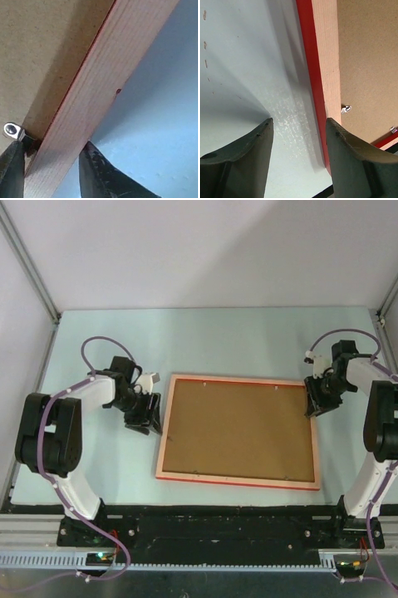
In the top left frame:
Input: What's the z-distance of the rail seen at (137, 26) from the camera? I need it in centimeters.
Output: From where the picture was taken, the rail seen at (137, 26) is about 10.4 centimeters away.
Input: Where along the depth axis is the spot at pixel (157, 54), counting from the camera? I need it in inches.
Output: Looking through the camera, the spot at pixel (157, 54) is about 4.8 inches away.
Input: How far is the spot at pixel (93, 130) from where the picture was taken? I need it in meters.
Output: The camera sees the spot at pixel (93, 130) at a depth of 0.128 meters.
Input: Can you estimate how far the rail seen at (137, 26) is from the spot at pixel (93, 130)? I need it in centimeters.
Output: The distance of the spot at pixel (93, 130) from the rail seen at (137, 26) is about 4.5 centimeters.
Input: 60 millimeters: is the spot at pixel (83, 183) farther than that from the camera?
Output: yes
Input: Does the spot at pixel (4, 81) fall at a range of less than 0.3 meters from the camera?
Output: yes
